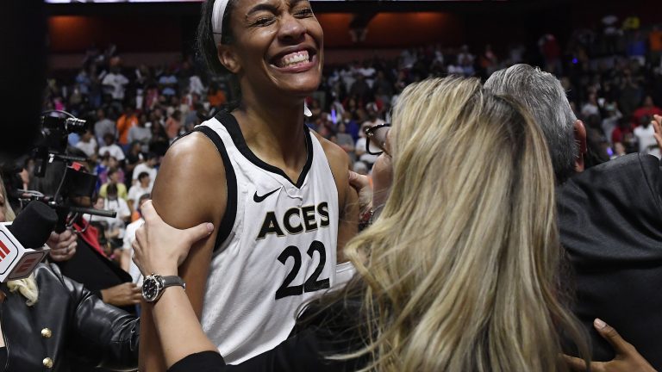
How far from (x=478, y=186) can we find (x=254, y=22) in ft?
3.45

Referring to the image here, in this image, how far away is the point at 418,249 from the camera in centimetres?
148

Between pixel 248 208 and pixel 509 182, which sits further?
pixel 248 208

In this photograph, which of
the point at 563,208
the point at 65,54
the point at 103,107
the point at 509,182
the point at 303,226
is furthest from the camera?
the point at 65,54

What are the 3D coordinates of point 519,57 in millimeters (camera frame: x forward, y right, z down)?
(23312, 5265, -3603)

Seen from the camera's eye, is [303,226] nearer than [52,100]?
Yes

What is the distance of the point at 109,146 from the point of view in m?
14.5

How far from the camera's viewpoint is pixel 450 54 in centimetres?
2209

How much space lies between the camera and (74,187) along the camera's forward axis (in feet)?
12.2

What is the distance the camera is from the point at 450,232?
1.49 meters

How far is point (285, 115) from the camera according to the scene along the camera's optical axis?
241cm

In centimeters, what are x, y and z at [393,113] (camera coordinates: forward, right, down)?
(167, 13, -15)

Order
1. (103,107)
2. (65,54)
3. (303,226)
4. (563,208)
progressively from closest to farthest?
(563,208) → (303,226) → (103,107) → (65,54)

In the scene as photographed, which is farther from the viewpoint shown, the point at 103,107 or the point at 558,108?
the point at 103,107

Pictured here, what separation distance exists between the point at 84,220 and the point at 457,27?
2142 centimetres

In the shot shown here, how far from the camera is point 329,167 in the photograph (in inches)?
101

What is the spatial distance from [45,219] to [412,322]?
117 centimetres

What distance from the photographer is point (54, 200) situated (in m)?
3.52

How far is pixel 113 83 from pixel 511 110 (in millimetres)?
18369

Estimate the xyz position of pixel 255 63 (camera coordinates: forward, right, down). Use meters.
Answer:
(2.34, -0.21, -0.34)

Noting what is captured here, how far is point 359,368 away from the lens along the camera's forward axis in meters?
1.50

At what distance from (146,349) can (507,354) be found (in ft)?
3.24

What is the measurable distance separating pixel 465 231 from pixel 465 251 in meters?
0.04
